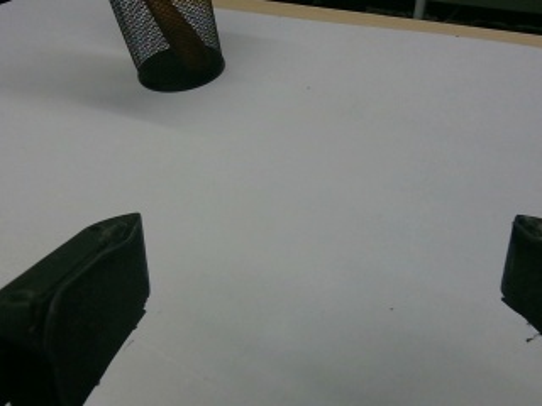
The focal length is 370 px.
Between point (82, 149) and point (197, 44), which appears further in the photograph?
point (197, 44)

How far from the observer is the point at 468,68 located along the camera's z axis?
1.044 ft

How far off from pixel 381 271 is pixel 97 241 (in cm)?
14.9

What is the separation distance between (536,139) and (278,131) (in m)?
0.183

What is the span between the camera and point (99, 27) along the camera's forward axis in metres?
0.452

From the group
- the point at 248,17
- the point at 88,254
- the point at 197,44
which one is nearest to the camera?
the point at 88,254

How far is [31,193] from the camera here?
254 millimetres

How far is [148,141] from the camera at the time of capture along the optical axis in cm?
28.4

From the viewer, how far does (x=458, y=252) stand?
0.624 feet

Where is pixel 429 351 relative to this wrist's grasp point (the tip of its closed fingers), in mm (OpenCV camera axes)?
(55, 59, 46)

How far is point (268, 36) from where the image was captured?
0.399m

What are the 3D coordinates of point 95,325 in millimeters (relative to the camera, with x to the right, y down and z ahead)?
(-31, 22, 68)

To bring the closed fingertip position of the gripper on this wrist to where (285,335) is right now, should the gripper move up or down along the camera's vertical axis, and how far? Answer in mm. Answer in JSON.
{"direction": "down", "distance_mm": 55}

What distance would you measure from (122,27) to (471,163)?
0.289 meters

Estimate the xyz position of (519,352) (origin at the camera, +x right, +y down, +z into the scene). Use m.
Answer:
(0.108, 0.065, 0.153)

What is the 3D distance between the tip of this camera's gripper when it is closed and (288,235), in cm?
9.8

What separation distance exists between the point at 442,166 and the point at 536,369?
0.422 ft

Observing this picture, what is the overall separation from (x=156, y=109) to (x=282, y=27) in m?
0.188

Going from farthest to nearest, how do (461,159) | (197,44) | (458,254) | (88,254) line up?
(197,44)
(461,159)
(458,254)
(88,254)

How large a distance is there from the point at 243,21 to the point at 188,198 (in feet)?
0.953

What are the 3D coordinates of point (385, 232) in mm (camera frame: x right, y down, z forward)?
(65, 17, 204)

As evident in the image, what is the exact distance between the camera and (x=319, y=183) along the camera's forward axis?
23.6 cm

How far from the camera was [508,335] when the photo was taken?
0.520 feet

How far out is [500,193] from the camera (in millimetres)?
215

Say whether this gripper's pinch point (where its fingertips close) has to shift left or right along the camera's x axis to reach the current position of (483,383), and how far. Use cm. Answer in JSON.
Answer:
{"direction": "right", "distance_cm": 7.3}

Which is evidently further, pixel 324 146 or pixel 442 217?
pixel 324 146
